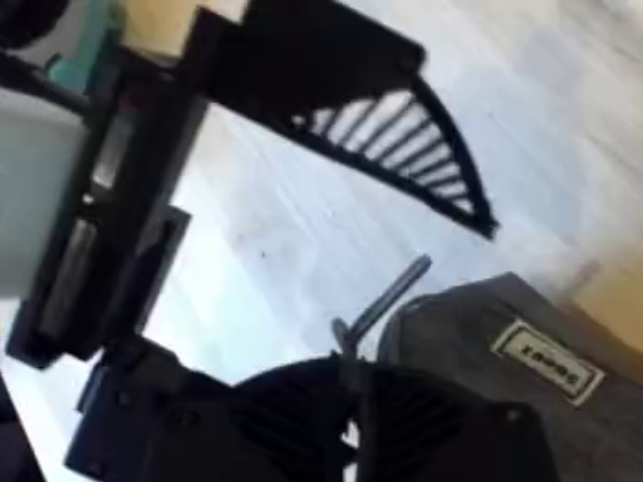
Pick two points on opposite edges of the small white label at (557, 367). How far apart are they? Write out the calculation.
Actual size ≈ 3.8 cm
Edge pixels: (503, 331), (592, 390)
Size in pixels = sqrt((592 - 503)^2 + (390 - 331)^2) = 107 px
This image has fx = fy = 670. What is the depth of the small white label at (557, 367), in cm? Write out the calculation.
Depth = focal length * actual size / size in pixels = 670 * 3.8 / 107 = 23.8 cm
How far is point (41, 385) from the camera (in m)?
0.53
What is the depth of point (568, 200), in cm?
28.8
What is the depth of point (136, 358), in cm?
23.5
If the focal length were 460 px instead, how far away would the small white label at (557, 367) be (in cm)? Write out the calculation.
Depth = focal length * actual size / size in pixels = 460 * 3.8 / 107 = 16.3 cm
